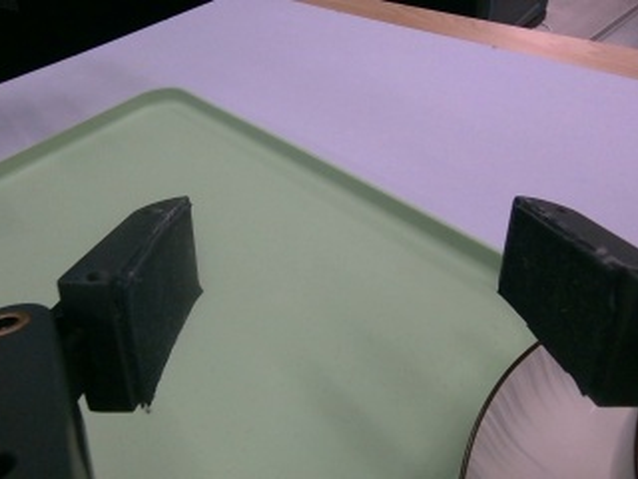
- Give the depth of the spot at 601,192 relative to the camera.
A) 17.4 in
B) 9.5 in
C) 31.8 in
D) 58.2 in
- B
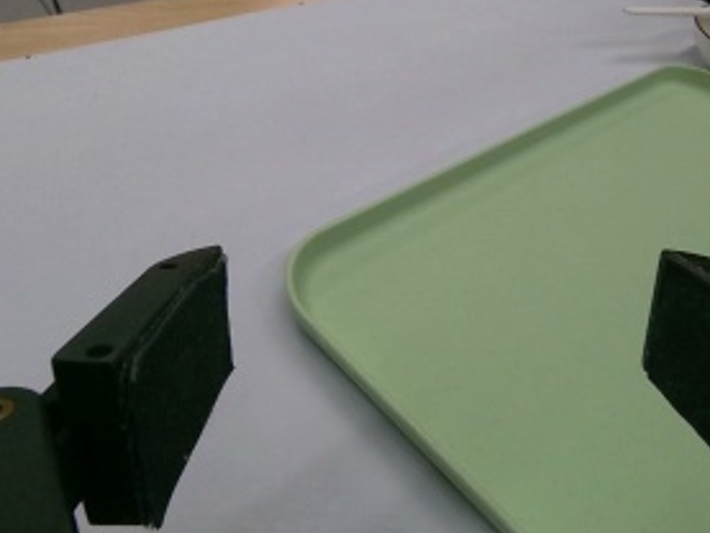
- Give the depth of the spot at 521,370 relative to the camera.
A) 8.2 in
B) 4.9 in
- A
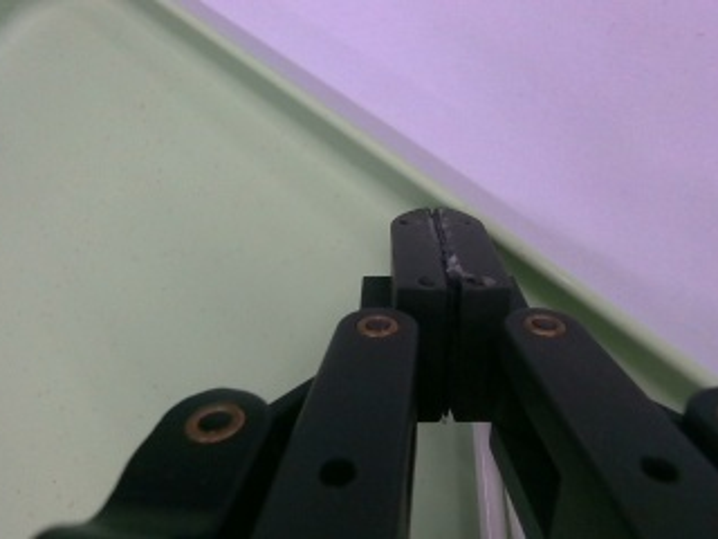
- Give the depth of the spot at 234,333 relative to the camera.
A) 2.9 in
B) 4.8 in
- B
